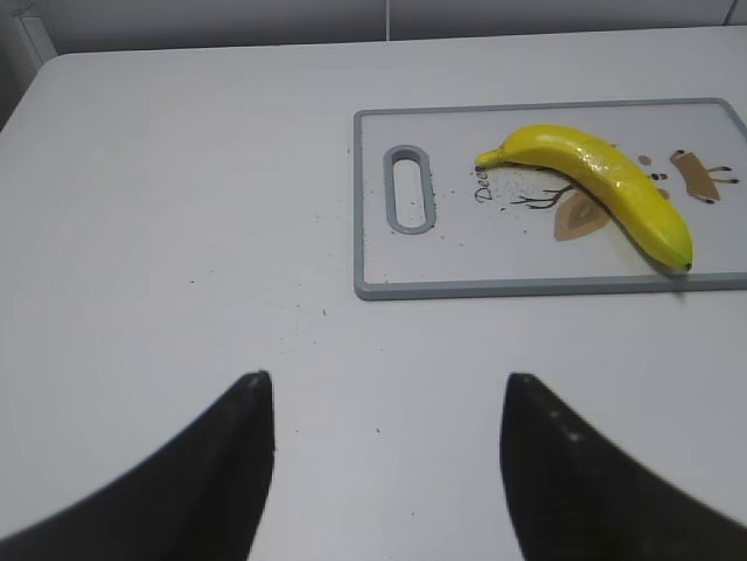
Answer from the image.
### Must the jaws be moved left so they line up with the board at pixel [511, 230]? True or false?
False

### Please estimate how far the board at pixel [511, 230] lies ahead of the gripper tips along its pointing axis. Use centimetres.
33.6

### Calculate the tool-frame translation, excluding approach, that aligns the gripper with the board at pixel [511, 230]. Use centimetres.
right 10.3 and down 6.3

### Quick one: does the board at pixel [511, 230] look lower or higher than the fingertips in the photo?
Higher

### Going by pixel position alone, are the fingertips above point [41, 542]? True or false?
True

